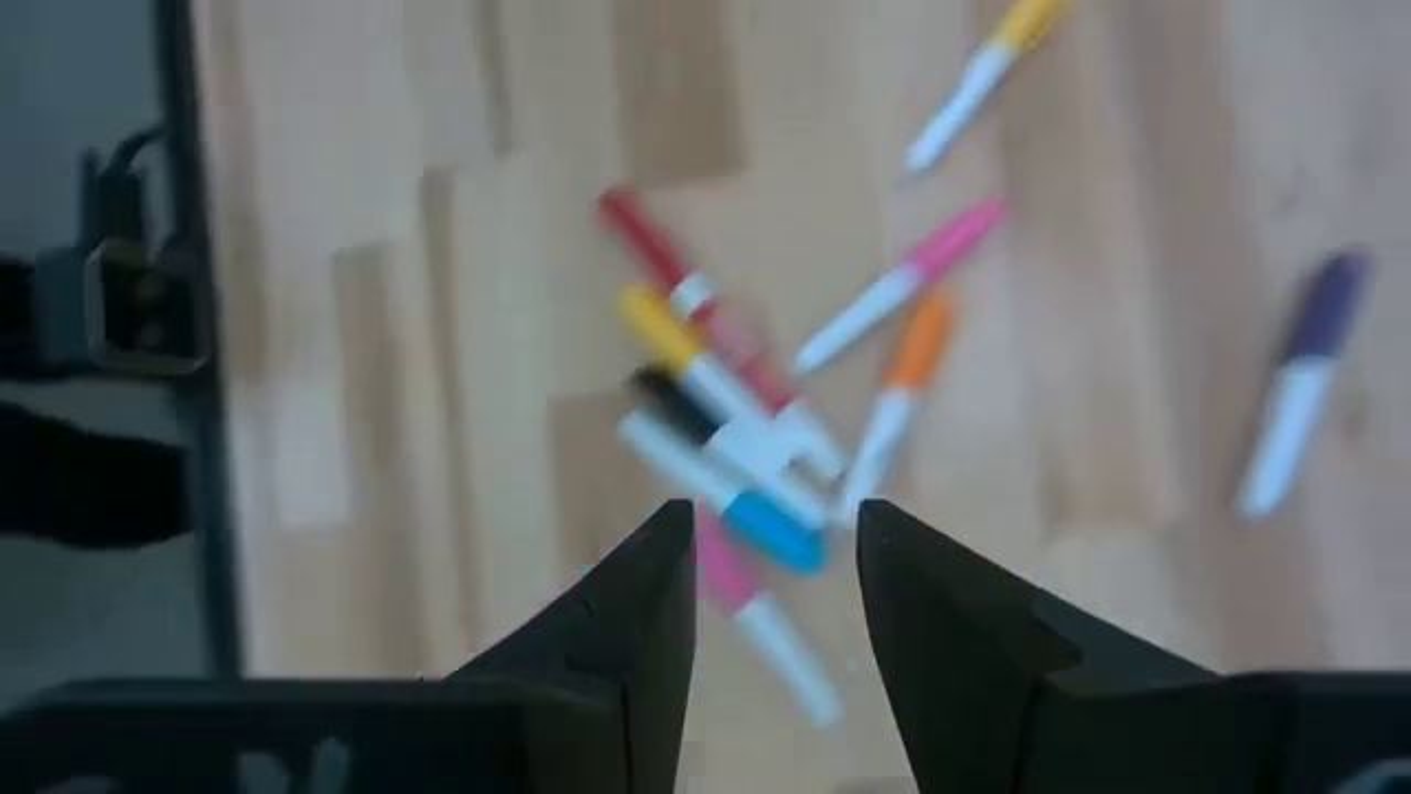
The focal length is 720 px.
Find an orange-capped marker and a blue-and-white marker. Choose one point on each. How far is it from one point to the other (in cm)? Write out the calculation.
Orange-capped marker: at (929, 334), depth ≈ 24.9 cm
Blue-and-white marker: at (1295, 400), depth ≈ 23.0 cm
Difference across the image ≈ 11.6 cm
Depth difference = 24.9 − 23.0 = 1.9 cm
Distance = √(difference across the image² + depth difference²) = √(11.6² + 1.9²) = 11.8 cm
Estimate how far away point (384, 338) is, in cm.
29.2
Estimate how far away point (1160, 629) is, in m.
0.24
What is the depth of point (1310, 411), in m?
0.23
